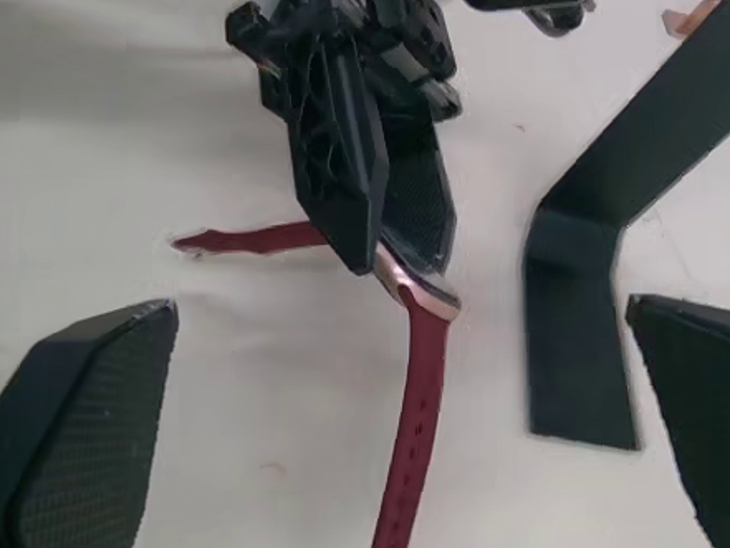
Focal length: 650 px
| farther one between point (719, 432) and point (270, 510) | Point (270, 510). |
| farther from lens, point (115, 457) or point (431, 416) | Point (431, 416). |
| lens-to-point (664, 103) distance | 26.3 cm. |
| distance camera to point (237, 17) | 19.5 cm. |
